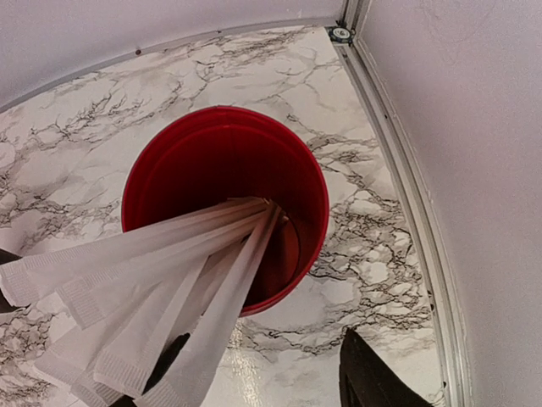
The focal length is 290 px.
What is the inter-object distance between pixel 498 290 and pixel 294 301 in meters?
0.220

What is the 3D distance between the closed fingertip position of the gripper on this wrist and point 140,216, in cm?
10.0

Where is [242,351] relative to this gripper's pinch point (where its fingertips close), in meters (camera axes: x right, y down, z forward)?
(-0.021, 0.089, 0.156)

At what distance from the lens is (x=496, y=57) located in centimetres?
18.0

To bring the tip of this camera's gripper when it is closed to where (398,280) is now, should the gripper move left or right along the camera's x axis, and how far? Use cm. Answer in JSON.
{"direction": "right", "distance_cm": 13.4}

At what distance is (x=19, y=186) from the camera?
0.309 m

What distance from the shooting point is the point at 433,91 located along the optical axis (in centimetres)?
29.0

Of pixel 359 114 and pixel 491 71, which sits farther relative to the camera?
pixel 359 114

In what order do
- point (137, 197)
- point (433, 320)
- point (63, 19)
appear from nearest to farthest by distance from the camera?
point (137, 197), point (433, 320), point (63, 19)

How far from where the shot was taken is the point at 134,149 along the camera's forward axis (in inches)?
12.55

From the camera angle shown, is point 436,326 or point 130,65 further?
point 130,65

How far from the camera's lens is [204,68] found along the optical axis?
356 millimetres

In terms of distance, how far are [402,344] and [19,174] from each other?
525 mm

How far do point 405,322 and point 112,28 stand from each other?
533 mm

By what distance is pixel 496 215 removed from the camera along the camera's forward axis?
8.91 inches

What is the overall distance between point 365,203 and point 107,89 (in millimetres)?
368

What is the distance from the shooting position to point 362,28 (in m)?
0.403

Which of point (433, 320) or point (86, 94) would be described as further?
point (86, 94)

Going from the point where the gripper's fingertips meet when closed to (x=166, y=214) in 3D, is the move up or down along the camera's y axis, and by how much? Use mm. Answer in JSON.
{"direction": "up", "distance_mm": 43}

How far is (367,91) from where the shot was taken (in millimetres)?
364

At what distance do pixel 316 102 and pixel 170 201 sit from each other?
226 mm

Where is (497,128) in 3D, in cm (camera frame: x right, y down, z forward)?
(21.6, -6.7, 20.5)

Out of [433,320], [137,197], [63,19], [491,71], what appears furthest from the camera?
[63,19]

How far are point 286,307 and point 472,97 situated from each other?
278 millimetres

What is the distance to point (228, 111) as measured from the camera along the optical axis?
6.09 inches

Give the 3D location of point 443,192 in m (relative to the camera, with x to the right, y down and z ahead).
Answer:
(0.220, -0.010, 0.313)

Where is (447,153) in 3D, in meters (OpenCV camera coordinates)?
(0.214, -0.056, 0.292)
